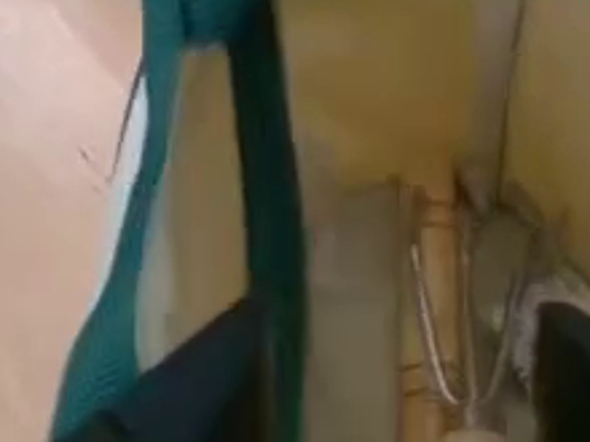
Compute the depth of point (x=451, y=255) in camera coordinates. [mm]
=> 227
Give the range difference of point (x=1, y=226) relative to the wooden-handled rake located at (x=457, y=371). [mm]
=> 85
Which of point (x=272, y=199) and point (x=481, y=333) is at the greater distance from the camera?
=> point (x=481, y=333)
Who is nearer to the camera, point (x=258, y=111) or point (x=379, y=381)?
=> point (x=258, y=111)
